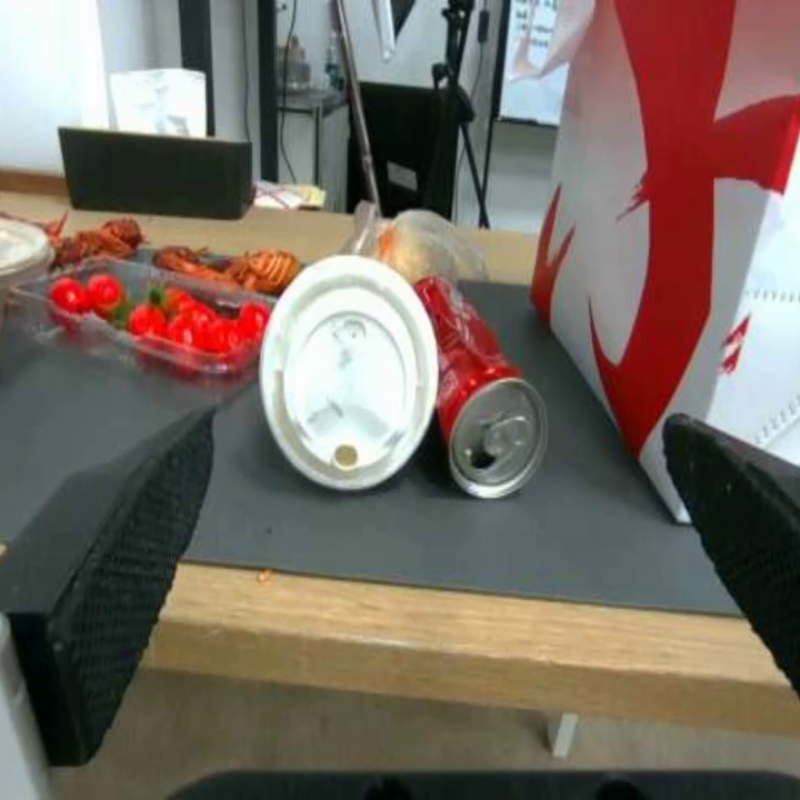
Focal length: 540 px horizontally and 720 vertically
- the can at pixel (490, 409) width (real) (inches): 1.7
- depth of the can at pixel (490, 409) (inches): 10.7
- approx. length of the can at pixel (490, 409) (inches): 4.9
